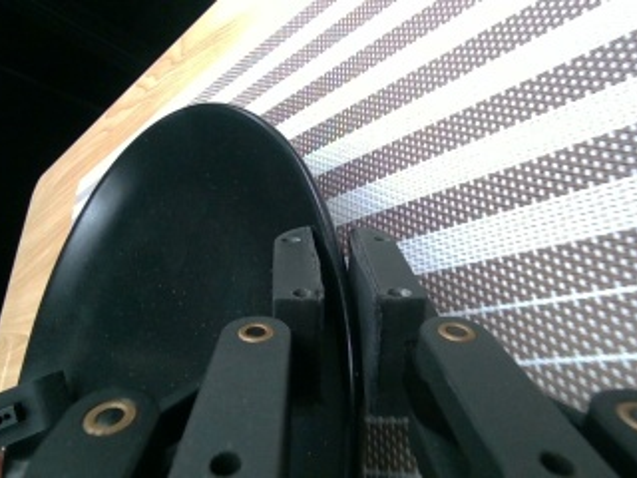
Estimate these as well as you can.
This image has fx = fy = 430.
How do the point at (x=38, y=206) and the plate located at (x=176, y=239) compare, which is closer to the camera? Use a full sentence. For the point at (x=38, y=206) versus the plate located at (x=176, y=239), closer to the camera is the plate located at (x=176, y=239).
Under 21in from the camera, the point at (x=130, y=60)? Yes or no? no
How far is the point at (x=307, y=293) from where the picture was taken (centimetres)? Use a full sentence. Along the camera's viewing axis, the point at (x=307, y=293) is 7.7cm out.
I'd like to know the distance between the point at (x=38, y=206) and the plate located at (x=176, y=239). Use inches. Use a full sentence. In the real scene, the point at (x=38, y=206) and the plate located at (x=176, y=239) are separated by 14.7in, point to point.
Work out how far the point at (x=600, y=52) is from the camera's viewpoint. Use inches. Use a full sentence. The distance between the lens and the point at (x=600, y=52) is 4.1in.
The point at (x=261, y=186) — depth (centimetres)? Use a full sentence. From where the picture was taken, the point at (x=261, y=186) is about 15.2cm away.
